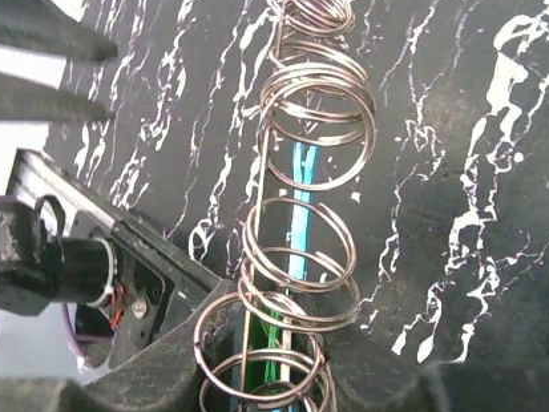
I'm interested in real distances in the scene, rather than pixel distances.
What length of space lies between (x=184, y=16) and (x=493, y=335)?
0.391 m

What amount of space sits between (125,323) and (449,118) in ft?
1.116

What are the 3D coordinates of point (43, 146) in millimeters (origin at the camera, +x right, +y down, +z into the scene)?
(-304, -77, 689)

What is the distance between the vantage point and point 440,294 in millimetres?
275

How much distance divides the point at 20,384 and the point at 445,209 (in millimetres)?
271

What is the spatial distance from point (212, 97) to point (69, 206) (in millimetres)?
262

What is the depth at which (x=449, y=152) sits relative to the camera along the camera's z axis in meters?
0.284

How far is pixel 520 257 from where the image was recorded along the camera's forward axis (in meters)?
0.250

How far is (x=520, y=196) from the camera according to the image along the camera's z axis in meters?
0.255

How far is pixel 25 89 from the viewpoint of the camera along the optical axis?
6.68 inches

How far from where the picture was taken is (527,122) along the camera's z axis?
25.8 centimetres

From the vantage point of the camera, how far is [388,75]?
12.64 inches

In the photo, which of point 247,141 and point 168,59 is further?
point 168,59

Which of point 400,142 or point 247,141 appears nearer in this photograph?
point 400,142

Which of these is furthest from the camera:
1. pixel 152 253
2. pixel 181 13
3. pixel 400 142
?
pixel 181 13

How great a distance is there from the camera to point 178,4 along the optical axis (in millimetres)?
504

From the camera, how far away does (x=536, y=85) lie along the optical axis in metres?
0.258

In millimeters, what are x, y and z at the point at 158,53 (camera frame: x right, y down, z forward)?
(-113, -148, 515)

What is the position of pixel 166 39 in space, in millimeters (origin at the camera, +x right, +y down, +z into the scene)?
(-104, -161, 509)

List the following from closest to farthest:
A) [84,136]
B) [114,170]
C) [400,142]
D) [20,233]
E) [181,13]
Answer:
[400,142]
[20,233]
[181,13]
[114,170]
[84,136]

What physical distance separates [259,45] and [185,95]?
0.313ft

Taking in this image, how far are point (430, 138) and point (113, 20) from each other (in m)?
0.440
